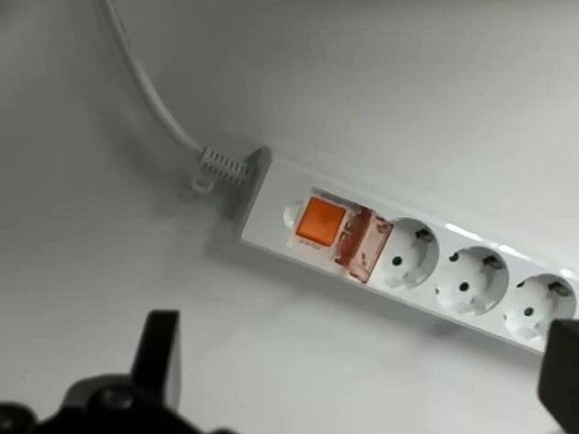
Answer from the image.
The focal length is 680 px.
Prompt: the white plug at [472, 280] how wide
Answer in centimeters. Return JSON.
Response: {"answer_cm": 3.7}

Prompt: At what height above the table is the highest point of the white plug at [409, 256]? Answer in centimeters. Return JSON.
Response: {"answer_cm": 3.8}

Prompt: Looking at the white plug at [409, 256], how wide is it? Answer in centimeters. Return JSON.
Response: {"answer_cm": 2.9}

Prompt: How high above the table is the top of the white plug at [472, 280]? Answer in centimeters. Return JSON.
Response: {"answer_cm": 3.7}

